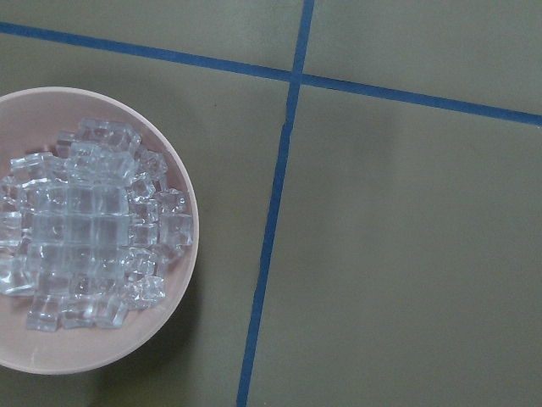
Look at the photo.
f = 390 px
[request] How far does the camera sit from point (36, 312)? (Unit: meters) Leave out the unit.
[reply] 0.316
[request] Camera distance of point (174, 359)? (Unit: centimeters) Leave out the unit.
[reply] 37.2
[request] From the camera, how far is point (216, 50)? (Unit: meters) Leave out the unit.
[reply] 0.374
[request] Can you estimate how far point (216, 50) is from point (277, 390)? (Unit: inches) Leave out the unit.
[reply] 13.0
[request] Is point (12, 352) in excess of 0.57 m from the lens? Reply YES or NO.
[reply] NO
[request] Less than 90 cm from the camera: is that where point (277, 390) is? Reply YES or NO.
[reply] YES
